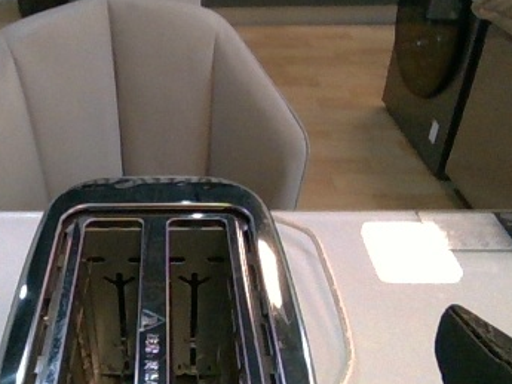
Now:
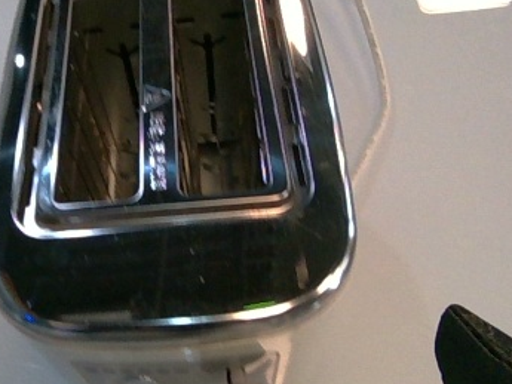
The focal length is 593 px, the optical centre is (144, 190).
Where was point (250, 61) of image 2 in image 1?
[233, 299]
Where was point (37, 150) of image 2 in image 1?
[41, 357]
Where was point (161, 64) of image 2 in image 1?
[157, 292]
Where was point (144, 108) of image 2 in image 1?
[141, 329]
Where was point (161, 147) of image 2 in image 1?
[154, 364]
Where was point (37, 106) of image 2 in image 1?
[44, 318]
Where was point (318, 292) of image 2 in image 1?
out of view
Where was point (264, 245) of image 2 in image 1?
out of view
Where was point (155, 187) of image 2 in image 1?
out of view
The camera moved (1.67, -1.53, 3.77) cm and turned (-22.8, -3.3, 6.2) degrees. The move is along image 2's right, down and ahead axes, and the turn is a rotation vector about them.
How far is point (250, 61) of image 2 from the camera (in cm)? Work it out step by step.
Match in image 1: (233, 299)
Lens distortion: small
Corrected for the turn = (233, 299) rotated by (22.8, 3.3, -6.2) degrees = (268, 48)
Shift in x = 268 - 250 = 18 px
Pixels from centre = 268 - 144 = 124 px
Depth = (focal length × move right - pixels from centre × move ahead) / shift = (593 × 1.67 - 124 × 3.77) / 18 = (990.31 - 467.48) / 18 = 522.83 / 18 = 29.0 cm
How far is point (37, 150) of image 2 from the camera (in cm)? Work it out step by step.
Match in image 1: (41, 357)
Lens distortion: small
Corrected for the turn = (41, 357) rotated by (22.8, 3.3, -6.2) degrees = (84, 124)
Shift in x = 84 - 37 = 47 px
Pixels from centre = 84 - 144 = -60 px
Depth = (focal length × move right - pixels from centre × move ahead) / shift = (593 × 1.67 - (-60) × 3.77) / 47 = (990.31 - (-226.2)) / 47 = 1216.51 / 47 = 25.9 cm
